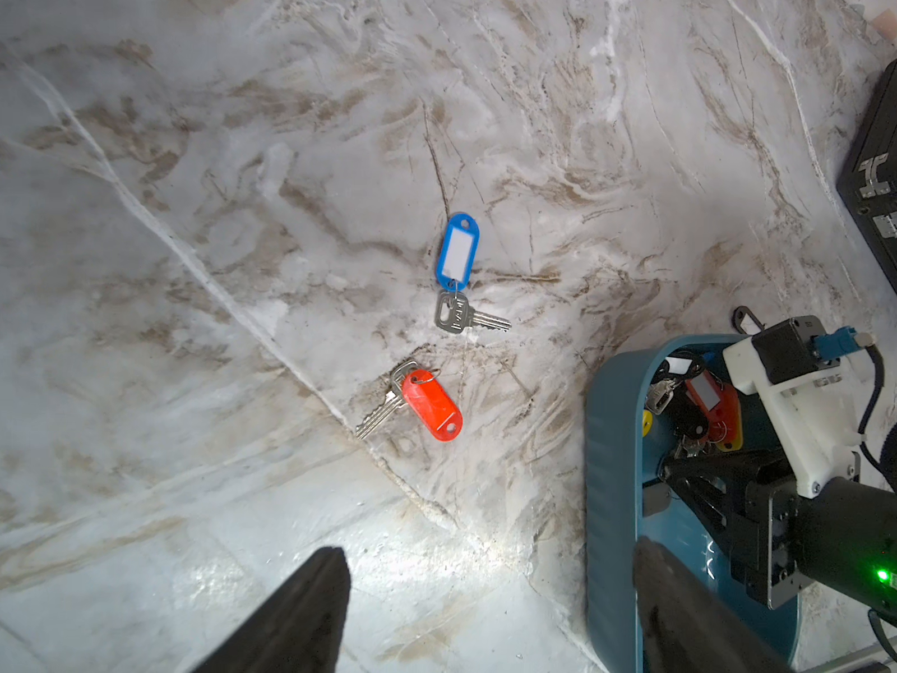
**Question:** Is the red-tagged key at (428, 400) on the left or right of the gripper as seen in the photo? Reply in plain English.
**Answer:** It's left for the red-tagged key at (428, 400).

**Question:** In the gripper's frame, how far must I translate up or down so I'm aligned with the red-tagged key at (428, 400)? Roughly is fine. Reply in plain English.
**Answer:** Move 0.04 metres down.

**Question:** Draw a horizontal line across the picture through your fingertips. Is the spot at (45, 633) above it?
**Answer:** No.

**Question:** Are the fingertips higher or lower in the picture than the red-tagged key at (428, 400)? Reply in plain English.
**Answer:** In the picture, the fingertips appear lower than the red-tagged key at (428, 400).

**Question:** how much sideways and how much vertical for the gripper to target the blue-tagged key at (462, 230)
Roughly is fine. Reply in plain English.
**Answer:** Shift 0.02 metres left and 0.04 metres up.

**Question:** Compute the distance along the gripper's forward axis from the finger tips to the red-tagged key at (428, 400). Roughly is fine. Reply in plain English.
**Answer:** Roughly 0.13 metres ahead of the tips.

